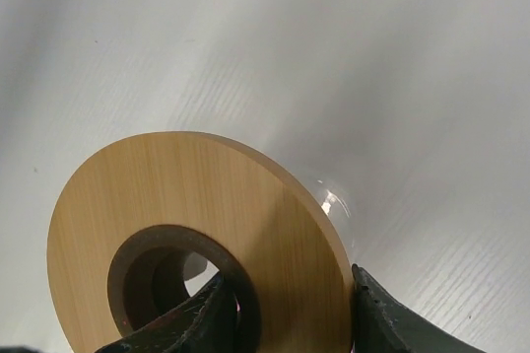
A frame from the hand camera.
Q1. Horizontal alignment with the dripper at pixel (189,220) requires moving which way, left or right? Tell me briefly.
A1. With the gripper as reference, the dripper at pixel (189,220) sits to the left.

